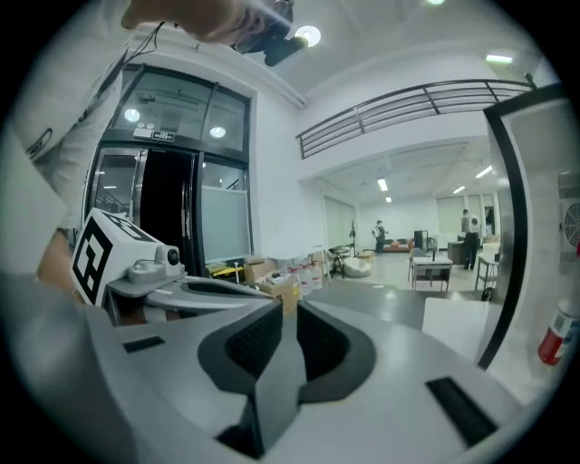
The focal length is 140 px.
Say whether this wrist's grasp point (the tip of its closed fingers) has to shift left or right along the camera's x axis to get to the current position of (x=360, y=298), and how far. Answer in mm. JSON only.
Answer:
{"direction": "right", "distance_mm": 1112}

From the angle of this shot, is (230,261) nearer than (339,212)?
Yes

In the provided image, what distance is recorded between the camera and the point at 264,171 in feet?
8.245

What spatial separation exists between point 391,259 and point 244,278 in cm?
565.5

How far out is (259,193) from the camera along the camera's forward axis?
7.957 ft

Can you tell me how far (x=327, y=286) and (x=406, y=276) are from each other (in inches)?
91.41

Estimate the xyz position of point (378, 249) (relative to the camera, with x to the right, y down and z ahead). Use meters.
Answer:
(4.313, 0.782, 6.195)

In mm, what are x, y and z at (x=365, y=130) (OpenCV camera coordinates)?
(1500, -2144, 2204)

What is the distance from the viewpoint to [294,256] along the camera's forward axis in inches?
86.38

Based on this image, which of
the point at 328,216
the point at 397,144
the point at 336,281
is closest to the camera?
the point at 397,144

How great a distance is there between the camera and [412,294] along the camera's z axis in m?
1.677

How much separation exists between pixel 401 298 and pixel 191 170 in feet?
12.888

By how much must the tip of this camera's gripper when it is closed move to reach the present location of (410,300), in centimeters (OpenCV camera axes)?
(177.5, 94.6, 144.8)

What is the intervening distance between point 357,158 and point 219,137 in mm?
2697

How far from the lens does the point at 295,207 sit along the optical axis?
317.6cm

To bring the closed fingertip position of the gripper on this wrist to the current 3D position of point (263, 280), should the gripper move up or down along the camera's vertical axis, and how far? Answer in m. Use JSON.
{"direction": "down", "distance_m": 0.603}

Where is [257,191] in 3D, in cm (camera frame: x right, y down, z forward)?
(-64.0, -78.1, 240.1)

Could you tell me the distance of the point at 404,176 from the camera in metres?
3.211

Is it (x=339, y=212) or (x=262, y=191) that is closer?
(x=262, y=191)

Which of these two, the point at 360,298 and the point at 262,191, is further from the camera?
the point at 262,191

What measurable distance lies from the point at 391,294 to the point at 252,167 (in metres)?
3.432

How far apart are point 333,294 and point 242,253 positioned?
185.2 cm

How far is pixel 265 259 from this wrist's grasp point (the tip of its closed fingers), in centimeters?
218.3

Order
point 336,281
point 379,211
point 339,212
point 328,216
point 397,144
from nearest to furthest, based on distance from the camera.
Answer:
point 397,144
point 336,281
point 328,216
point 339,212
point 379,211

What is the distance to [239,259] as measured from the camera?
2.440 m

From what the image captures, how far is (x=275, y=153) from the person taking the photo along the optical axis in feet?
8.954

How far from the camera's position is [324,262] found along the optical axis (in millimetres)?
2991
